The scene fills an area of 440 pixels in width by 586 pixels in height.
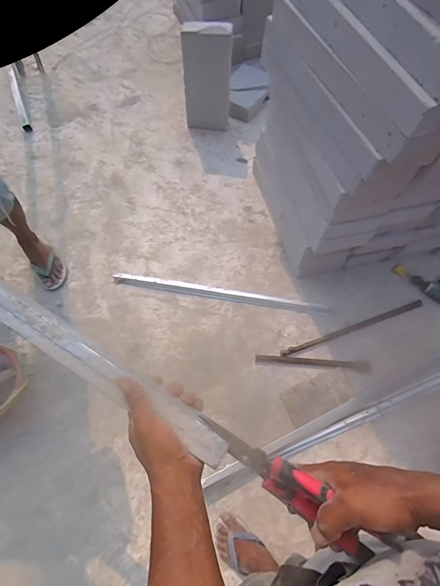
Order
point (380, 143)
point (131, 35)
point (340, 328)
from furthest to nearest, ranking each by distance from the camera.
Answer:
point (131, 35) → point (340, 328) → point (380, 143)

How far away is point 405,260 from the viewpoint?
1.46 meters

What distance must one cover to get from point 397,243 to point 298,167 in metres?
0.49

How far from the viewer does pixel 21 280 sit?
137.4 cm

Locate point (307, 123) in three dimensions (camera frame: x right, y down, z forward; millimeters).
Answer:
(258, -502, 1043)

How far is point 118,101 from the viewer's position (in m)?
1.91

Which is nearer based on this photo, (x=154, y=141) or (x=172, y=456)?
(x=172, y=456)

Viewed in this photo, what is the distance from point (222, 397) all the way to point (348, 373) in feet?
1.50

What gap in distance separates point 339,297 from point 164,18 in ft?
7.12

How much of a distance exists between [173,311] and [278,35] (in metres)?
0.96

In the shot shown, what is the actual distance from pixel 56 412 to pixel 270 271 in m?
0.96

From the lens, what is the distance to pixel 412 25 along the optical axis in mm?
663

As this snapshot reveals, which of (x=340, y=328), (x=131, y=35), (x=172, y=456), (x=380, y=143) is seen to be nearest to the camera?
(x=172, y=456)

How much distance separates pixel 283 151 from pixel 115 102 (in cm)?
113.8

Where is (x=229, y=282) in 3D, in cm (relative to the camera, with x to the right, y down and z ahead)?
(4.0, -4.2, 143.6)

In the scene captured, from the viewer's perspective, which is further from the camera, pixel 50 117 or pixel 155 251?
pixel 50 117

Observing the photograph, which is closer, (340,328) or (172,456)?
(172,456)

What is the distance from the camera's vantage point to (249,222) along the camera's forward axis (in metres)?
1.57

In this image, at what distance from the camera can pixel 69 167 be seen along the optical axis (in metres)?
1.67

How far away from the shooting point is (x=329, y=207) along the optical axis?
104.7cm

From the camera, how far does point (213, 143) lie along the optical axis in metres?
1.76

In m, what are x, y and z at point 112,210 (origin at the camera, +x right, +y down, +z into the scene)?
(-0.474, -0.366, 1.560)

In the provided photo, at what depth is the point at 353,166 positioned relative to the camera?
2.889ft
